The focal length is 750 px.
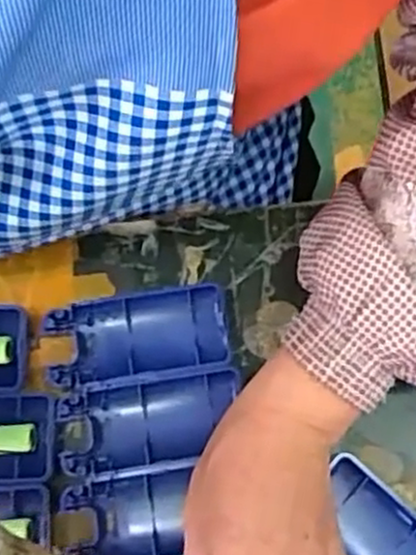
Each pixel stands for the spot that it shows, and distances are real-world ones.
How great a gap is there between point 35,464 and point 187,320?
10.4 centimetres

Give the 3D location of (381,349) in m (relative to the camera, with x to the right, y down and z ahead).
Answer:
(0.072, 0.030, 0.307)

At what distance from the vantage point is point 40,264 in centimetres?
41.4

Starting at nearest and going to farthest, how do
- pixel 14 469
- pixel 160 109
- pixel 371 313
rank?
1. pixel 160 109
2. pixel 371 313
3. pixel 14 469

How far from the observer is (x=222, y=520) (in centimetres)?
30.4

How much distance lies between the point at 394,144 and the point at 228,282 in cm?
12.5

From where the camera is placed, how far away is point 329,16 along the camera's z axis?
0.878 ft

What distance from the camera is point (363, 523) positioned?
1.228ft

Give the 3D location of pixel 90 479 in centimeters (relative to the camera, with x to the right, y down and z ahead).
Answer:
(-5.7, 9.9, 37.0)

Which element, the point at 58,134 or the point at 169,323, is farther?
the point at 169,323

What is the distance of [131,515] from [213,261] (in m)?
0.14

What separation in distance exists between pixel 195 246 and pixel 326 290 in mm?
110

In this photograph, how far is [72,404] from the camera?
384 mm

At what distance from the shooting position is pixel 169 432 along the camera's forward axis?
1.262 ft

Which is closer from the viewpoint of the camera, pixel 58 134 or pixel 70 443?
pixel 58 134

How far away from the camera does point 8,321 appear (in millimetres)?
396

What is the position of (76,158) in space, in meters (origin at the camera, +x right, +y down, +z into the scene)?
(-0.051, -0.046, 0.303)

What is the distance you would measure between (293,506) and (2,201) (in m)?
0.18

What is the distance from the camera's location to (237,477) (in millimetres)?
310

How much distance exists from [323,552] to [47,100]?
0.700 ft

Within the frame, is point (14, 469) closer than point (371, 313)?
No

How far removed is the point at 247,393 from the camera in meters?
0.33

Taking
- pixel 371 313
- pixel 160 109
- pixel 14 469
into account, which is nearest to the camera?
pixel 160 109
